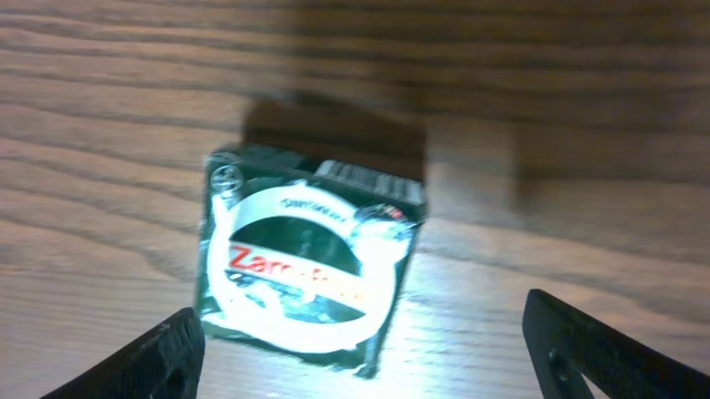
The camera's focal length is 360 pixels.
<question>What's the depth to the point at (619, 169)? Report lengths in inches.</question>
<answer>4 inches</answer>
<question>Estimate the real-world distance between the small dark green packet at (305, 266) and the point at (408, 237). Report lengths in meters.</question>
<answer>0.03 meters</answer>
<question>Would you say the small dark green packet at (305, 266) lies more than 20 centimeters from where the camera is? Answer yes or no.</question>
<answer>no</answer>
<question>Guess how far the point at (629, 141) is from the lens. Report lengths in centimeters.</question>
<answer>11 centimeters</answer>
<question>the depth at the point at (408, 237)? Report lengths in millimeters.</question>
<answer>89 millimeters</answer>
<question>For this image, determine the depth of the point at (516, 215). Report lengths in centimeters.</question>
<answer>12 centimeters</answer>
